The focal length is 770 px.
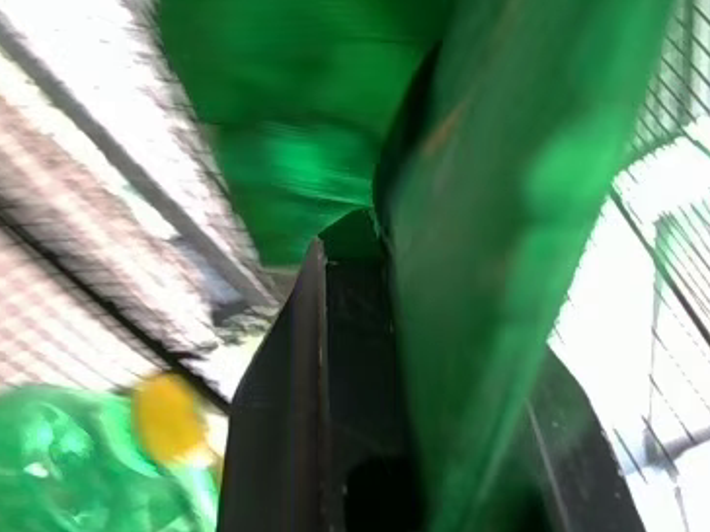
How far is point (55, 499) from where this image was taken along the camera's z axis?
23.1 cm

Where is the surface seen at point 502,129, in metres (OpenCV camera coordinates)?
(0.014, -0.013, 0.074)

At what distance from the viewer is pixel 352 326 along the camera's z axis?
0.07 m

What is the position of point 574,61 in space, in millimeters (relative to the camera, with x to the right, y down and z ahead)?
(19, -18, 67)

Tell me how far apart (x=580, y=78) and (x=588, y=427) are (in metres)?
0.03

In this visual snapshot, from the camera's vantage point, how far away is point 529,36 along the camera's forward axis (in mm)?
72

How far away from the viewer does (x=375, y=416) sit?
69mm

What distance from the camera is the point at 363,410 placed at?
6.8cm

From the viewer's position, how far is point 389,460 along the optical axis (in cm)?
6.7

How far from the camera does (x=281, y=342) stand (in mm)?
74

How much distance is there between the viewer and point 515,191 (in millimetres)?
71

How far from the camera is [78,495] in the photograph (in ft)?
0.77

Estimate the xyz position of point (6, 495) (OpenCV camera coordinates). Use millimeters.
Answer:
(-103, 68, 228)

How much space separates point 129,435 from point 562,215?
210mm
